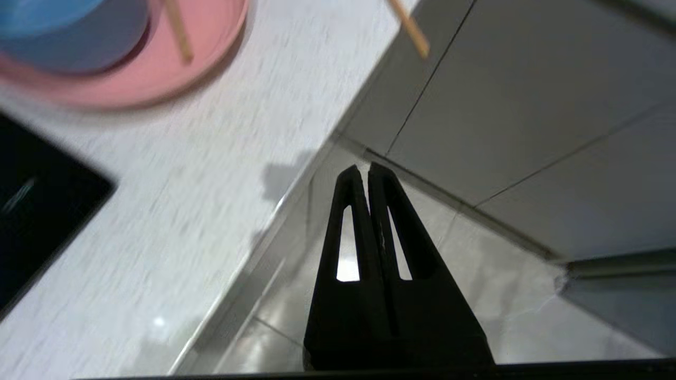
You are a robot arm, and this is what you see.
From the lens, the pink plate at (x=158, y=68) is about 226 mm away.
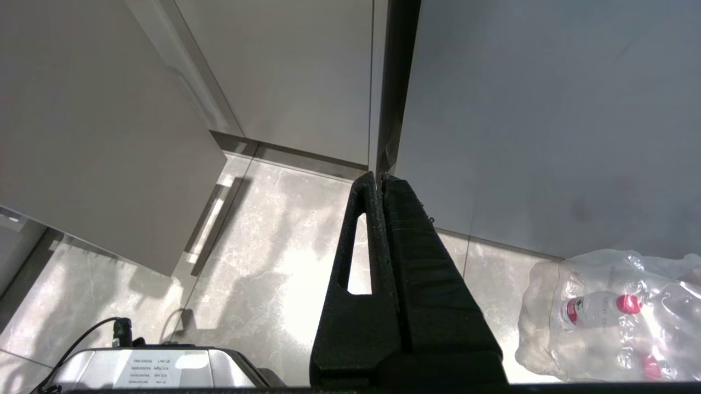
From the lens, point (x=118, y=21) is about 505 mm away.
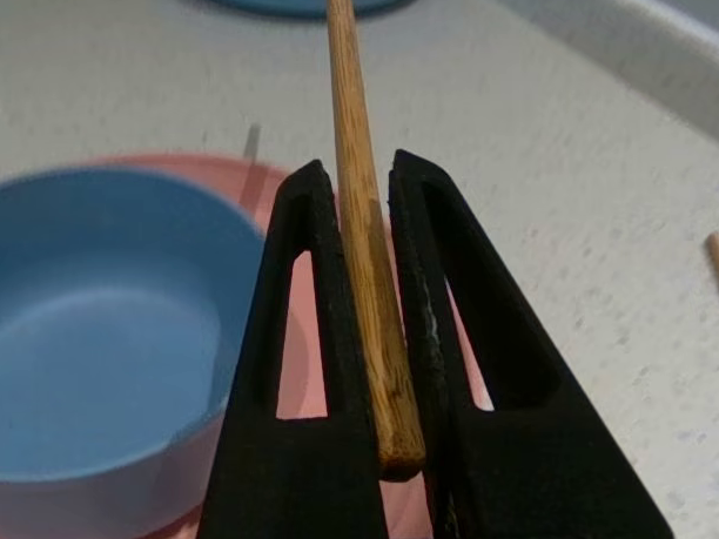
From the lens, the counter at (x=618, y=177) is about 370 mm away.
